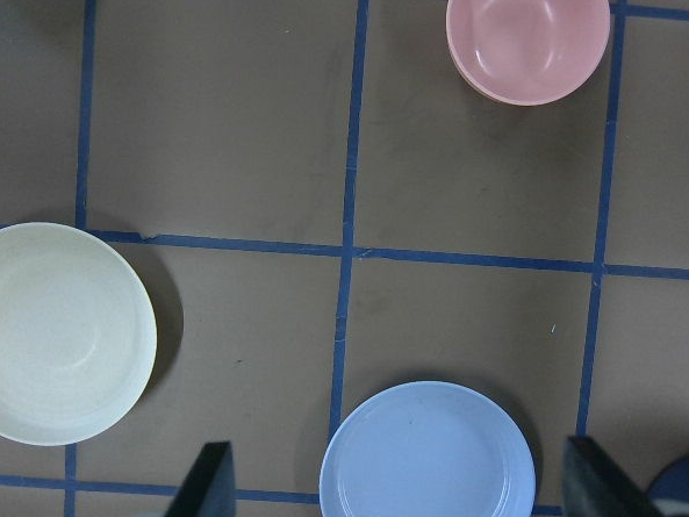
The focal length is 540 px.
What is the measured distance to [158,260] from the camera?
0.506 m

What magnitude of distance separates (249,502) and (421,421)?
0.184 m

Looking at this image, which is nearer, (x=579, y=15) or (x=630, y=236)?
(x=579, y=15)

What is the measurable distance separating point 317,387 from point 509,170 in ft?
0.898

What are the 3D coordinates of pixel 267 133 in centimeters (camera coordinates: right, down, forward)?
(-7.1, -11.6, 49.9)

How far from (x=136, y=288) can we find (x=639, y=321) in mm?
473

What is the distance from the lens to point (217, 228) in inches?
19.87

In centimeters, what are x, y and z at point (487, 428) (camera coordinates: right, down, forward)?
(13.5, 16.1, 51.0)

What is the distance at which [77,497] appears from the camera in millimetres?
522

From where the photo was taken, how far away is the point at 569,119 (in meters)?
0.500

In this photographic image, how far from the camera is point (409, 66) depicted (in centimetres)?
49.6

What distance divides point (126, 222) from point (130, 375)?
0.141m

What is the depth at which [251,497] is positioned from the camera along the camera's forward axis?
524 mm

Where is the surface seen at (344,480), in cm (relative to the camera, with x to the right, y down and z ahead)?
(0.0, 21.1, 51.4)

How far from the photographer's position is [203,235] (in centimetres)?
50.5

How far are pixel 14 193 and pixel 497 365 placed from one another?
0.479 metres

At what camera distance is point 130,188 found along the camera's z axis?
50.2 centimetres

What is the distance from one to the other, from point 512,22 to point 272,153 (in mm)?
250

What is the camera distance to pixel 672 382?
0.519 m
